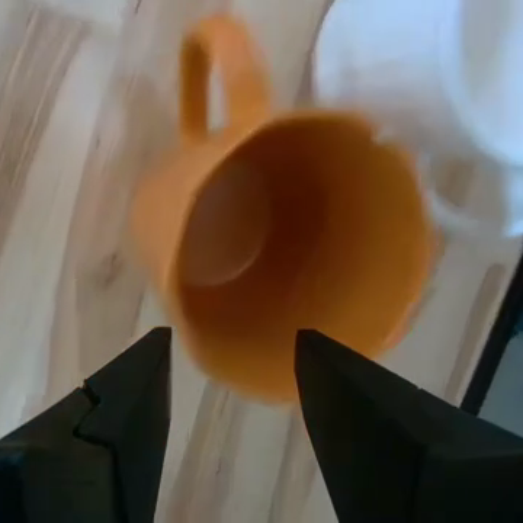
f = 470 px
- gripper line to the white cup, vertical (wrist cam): 61 millimetres up.
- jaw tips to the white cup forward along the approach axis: 68 millimetres.
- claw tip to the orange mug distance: 121 millimetres.
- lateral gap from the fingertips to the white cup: 86 millimetres right.
